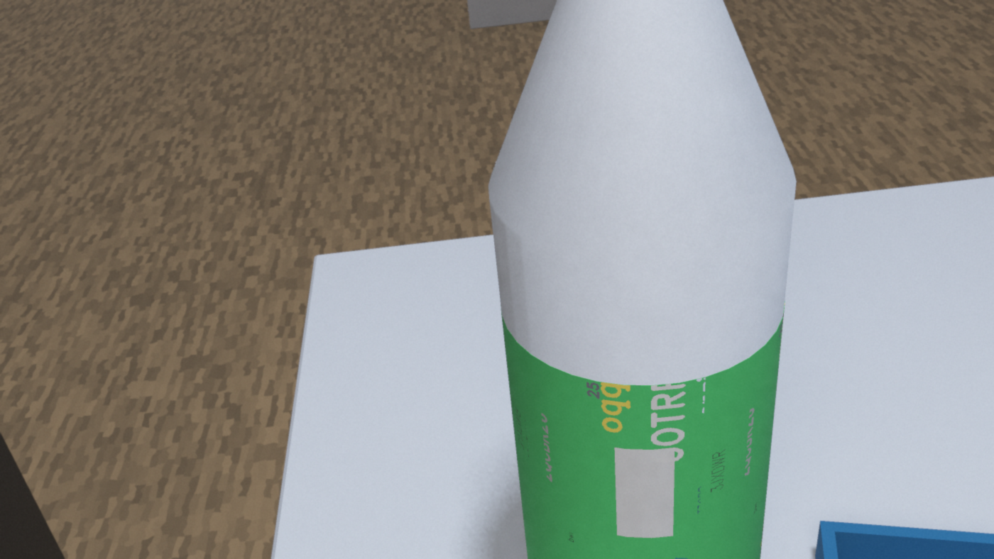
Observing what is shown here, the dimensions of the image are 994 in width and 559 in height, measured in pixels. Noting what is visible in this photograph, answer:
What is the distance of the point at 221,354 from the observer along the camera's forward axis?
2047 millimetres

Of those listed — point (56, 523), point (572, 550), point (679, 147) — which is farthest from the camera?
point (56, 523)

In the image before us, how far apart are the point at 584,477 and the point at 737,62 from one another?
11.4 centimetres

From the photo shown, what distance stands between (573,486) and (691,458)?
34 millimetres

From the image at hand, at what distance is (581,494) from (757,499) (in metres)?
0.05

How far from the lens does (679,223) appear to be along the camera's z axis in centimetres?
21.4

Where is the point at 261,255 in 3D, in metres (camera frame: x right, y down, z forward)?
(-0.566, -0.059, 2.358)

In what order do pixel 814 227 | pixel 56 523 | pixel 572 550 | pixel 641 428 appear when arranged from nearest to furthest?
1. pixel 641 428
2. pixel 572 550
3. pixel 814 227
4. pixel 56 523

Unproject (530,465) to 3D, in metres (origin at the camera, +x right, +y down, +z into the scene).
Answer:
(0.010, 0.053, 0.278)

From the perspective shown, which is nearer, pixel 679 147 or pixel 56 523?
pixel 679 147

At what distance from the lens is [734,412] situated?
24.8cm

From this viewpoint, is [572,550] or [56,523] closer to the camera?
[572,550]

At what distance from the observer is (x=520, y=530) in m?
0.40

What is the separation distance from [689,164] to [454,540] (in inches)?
9.11

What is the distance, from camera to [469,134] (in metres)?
2.80

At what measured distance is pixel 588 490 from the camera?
10.32 inches

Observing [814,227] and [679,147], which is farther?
[814,227]

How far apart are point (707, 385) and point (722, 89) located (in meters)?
0.07

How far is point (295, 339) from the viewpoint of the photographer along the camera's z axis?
2.07 metres

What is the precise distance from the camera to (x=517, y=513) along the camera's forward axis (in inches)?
15.85

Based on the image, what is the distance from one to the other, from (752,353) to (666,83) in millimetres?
74

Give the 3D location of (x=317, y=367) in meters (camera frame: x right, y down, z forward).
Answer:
(-0.090, 0.045, 0.494)

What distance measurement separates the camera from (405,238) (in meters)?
2.36
